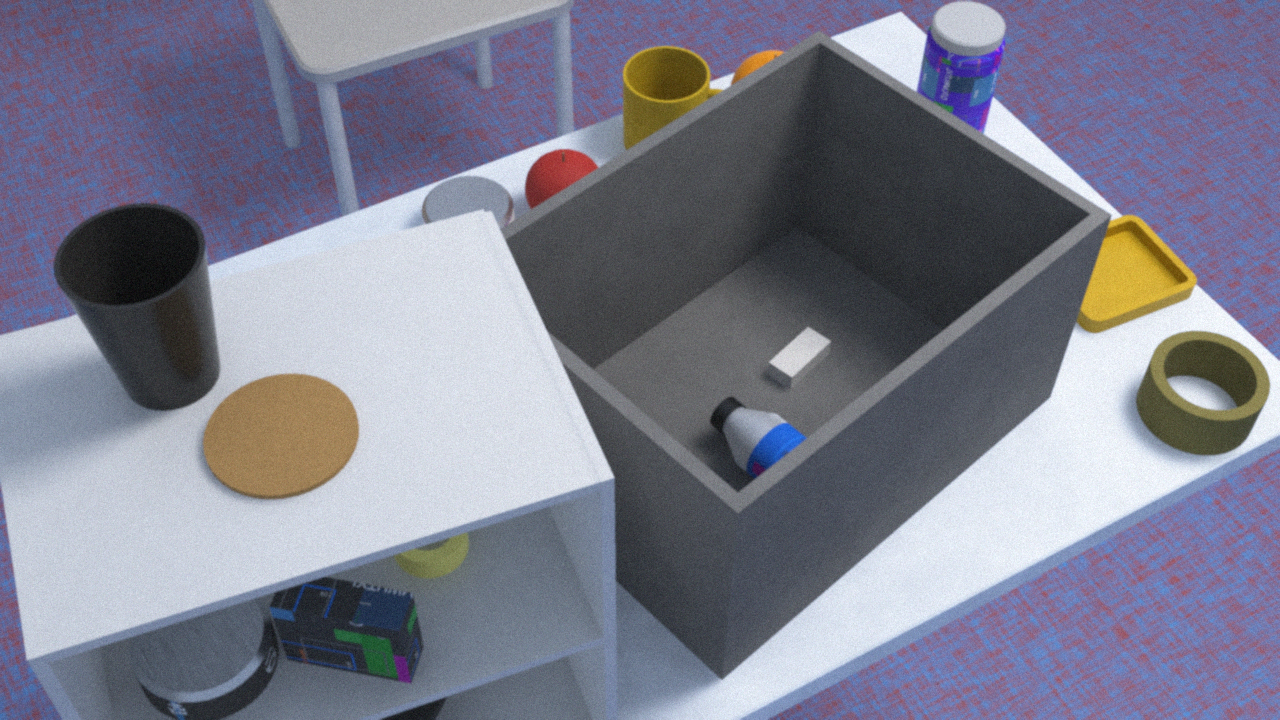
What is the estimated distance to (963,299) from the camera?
1323mm

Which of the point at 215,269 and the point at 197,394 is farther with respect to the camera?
the point at 215,269

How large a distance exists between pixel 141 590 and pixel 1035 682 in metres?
1.569

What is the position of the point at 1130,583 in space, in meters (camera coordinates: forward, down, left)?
(2.207, 0.322, -0.706)

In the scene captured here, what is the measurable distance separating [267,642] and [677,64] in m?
0.785

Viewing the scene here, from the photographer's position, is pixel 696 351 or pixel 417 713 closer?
pixel 417 713

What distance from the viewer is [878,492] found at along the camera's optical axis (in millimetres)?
1148

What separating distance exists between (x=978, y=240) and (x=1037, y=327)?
4.45 inches

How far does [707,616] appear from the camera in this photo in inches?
43.42

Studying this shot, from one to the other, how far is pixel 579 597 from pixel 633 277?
38.0 centimetres

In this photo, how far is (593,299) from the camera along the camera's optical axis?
4.164ft

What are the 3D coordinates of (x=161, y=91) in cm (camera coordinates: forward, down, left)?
(289.3, -50.7, 90.3)

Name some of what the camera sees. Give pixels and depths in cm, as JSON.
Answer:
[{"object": "block", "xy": [799, 358], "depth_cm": 132.4}]

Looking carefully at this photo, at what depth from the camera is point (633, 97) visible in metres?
1.457

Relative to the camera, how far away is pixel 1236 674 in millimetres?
2114

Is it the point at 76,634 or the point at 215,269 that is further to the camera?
the point at 215,269

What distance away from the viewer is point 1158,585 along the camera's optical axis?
7.235ft

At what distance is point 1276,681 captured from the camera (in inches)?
82.97
